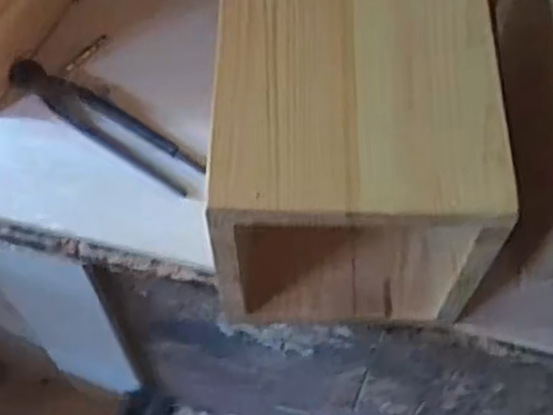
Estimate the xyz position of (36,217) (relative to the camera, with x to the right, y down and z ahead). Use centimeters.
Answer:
(-22.3, 1.0, 67.2)

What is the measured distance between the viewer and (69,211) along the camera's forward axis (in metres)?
0.672

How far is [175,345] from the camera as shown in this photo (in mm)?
1056

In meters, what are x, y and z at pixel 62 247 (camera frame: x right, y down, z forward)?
(-0.199, 0.038, 0.672)

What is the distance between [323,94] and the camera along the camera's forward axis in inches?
18.44

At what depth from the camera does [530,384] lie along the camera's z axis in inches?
35.98

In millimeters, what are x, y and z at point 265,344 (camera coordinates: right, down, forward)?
(-14, 187, 966)

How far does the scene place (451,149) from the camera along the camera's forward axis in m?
0.446

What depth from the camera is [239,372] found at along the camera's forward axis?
1083 millimetres

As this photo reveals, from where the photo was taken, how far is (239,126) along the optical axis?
17.92 inches

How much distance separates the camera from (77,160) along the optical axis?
0.693 m

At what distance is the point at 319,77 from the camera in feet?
1.558

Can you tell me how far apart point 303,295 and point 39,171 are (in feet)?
0.942
